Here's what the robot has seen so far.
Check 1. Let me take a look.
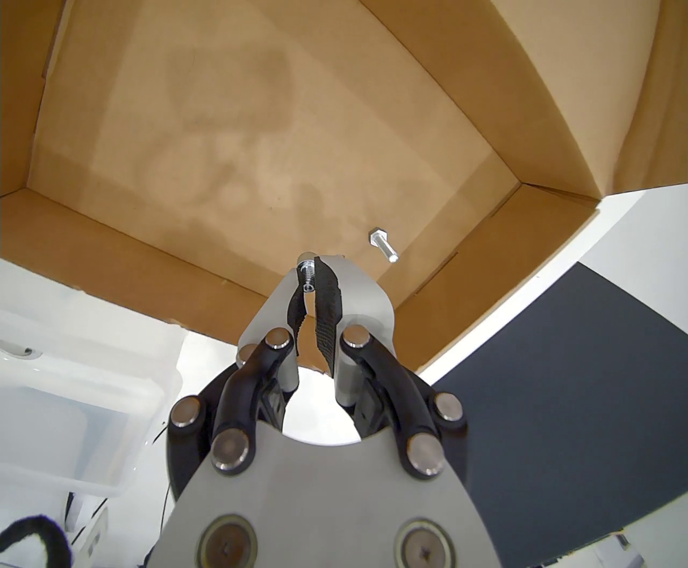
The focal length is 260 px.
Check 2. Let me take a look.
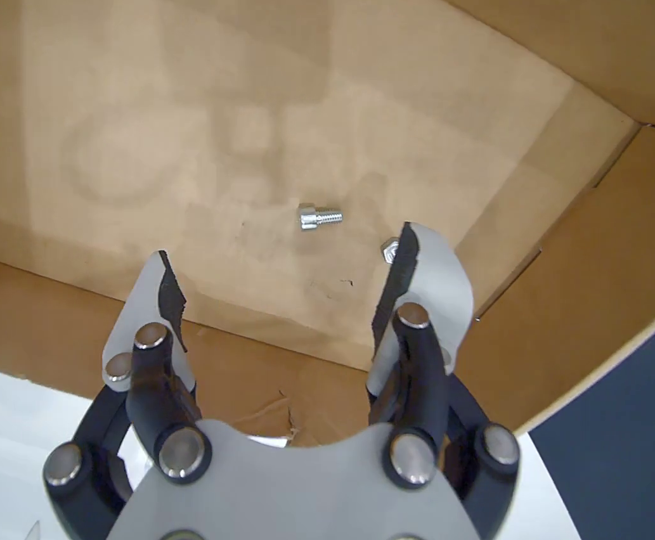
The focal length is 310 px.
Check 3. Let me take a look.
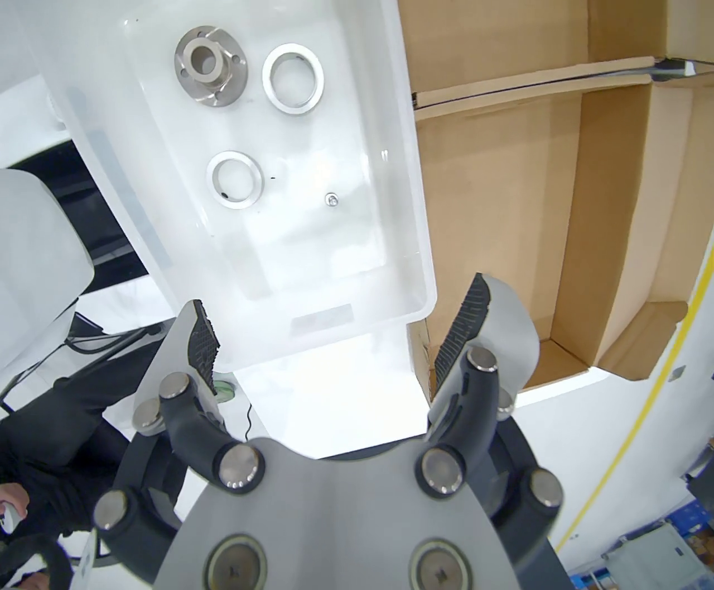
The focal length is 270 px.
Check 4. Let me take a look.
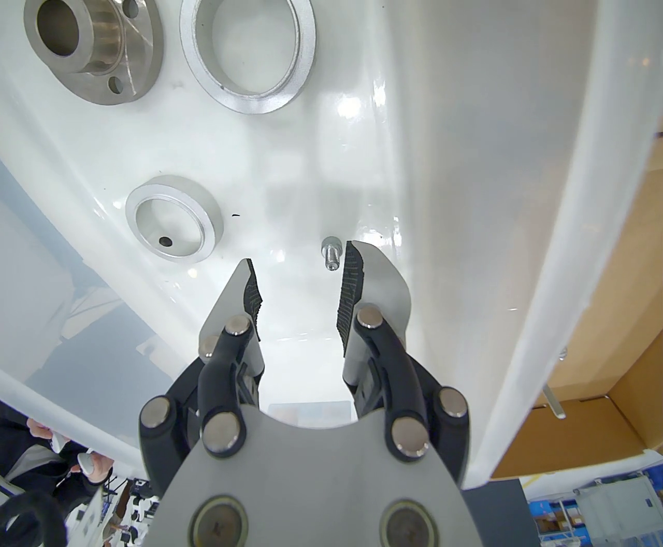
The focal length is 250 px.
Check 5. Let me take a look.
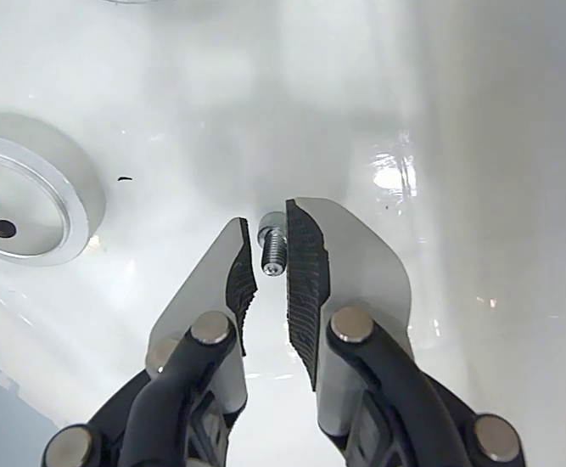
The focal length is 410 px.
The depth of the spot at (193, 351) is 0.083 m.
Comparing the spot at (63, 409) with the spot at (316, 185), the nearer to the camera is the spot at (316, 185).
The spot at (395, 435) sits 0.069 m from the camera.
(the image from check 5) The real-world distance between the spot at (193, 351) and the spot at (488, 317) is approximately 0.127 m.
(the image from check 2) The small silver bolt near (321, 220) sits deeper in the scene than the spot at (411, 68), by 0.031 m.
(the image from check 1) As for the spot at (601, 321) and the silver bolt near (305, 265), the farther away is the spot at (601, 321).
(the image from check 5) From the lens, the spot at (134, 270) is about 0.160 m away.
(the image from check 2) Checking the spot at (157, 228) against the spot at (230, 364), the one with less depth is the spot at (157, 228).
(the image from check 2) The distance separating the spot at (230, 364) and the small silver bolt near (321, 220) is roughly 0.105 m.
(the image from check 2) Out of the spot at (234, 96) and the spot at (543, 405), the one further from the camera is the spot at (543, 405).
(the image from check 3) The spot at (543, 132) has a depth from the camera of 0.249 m.
